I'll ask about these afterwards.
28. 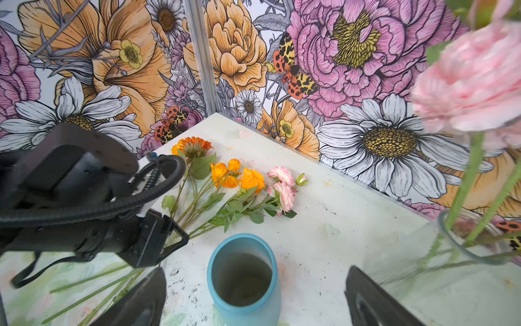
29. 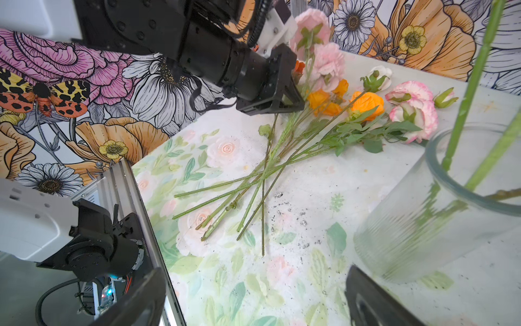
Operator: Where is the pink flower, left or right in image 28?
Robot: right
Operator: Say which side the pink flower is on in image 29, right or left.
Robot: right
